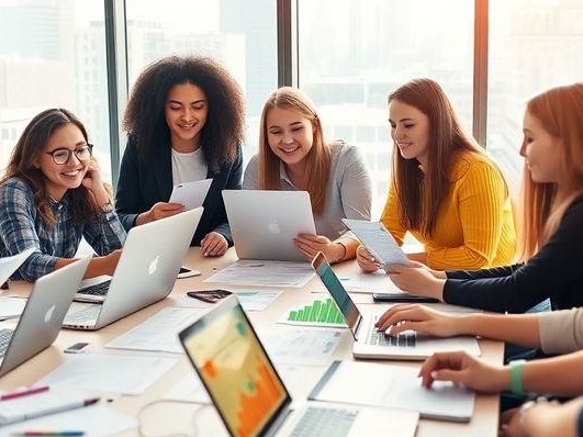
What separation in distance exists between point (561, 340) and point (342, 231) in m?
1.42

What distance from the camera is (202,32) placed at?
4.76 m

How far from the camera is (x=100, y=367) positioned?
1757mm

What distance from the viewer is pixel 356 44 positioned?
4473 millimetres

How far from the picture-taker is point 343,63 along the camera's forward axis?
14.8 feet

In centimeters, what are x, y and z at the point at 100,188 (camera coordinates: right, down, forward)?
(-67, -11, 303)

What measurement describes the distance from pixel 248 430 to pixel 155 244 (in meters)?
0.93

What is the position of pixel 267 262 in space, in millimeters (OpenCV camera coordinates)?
(-81, 147, 2898)

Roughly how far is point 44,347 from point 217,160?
178cm

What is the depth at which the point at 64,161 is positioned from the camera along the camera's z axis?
2.85m

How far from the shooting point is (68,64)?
4906 millimetres

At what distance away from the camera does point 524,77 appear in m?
4.24

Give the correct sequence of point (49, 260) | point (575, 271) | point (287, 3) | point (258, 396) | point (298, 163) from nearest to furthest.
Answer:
point (258, 396)
point (575, 271)
point (49, 260)
point (298, 163)
point (287, 3)

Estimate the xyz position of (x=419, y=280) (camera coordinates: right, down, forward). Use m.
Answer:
(0.33, 0.16, 2.32)

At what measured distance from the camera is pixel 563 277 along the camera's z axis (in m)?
2.08

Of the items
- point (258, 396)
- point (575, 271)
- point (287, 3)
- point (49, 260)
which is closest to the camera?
point (258, 396)

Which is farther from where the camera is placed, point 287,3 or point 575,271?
point 287,3

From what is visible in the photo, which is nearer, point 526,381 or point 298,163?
point 526,381

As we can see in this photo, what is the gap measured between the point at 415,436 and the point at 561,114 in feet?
3.38

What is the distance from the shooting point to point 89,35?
4.89 meters

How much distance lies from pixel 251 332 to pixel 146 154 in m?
2.17

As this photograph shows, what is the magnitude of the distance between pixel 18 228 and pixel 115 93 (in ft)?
7.53
